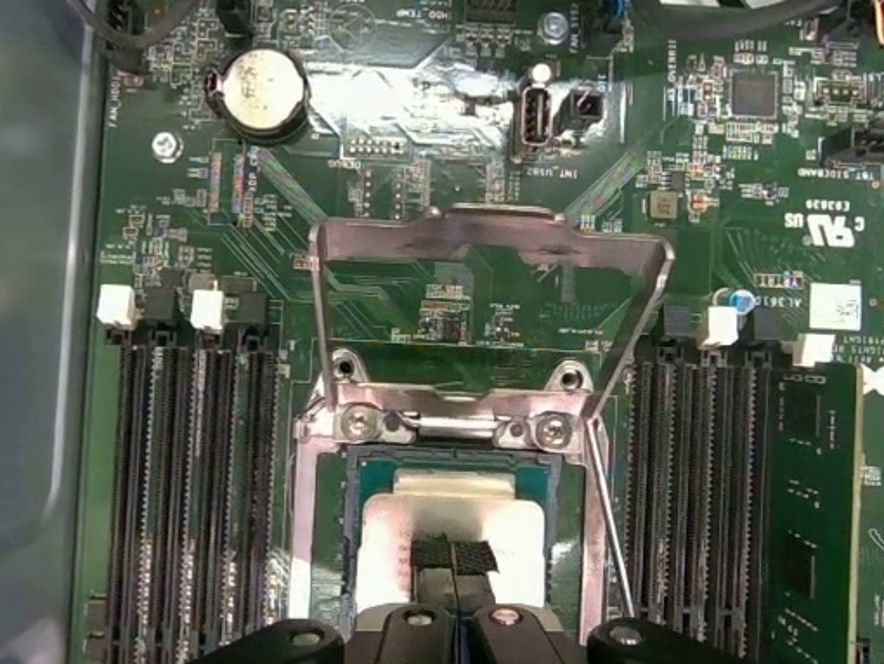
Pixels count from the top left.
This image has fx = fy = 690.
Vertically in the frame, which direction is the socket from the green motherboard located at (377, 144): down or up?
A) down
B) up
A)
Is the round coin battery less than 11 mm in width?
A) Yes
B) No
B)
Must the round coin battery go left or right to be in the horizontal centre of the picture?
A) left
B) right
B)
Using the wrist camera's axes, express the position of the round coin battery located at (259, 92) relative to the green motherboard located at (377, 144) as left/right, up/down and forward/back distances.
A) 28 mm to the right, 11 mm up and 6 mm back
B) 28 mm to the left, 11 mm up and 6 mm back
B)
